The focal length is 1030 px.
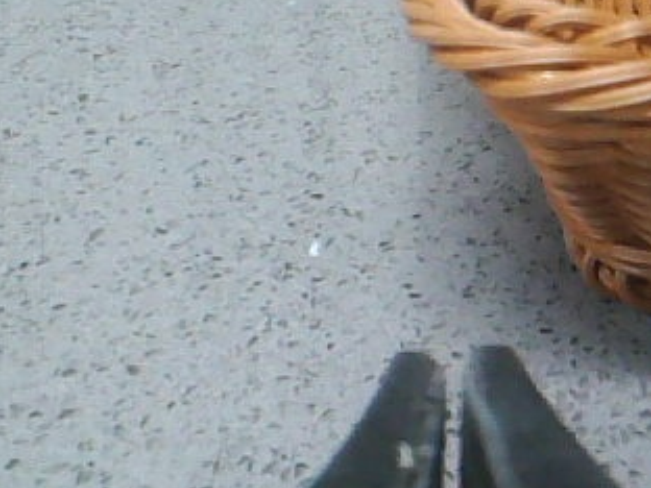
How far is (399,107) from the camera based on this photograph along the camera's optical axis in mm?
258

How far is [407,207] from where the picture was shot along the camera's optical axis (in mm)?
225

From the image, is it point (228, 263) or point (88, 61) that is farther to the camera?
point (88, 61)

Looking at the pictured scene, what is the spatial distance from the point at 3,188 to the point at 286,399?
0.319 ft

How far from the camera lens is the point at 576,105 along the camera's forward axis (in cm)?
13.4

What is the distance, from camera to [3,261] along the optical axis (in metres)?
0.22

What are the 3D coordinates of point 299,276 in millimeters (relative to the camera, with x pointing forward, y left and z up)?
(211, 5, -6)

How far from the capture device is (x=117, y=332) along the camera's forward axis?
0.666ft

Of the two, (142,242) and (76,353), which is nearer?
(76,353)

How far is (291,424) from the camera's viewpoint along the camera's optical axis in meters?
0.18

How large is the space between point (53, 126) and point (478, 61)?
0.501ft

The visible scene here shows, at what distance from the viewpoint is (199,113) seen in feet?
0.86

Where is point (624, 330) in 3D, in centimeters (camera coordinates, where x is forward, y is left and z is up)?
(19.0, -5.6, -1.6)

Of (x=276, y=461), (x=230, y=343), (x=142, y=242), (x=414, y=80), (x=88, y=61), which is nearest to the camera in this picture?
(x=276, y=461)

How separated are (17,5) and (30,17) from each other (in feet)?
0.03

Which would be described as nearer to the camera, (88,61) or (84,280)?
(84,280)

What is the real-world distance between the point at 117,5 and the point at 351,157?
0.374 ft

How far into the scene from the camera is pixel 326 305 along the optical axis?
8.00 inches

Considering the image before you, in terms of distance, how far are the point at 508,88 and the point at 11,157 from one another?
15.3 centimetres

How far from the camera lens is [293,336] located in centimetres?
19.7

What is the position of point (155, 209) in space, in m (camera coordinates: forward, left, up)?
(0.233, 0.037, 0.008)

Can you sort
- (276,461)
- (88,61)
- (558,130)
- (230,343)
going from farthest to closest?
(88,61) > (230,343) > (276,461) > (558,130)

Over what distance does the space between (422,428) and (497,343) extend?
0.10m
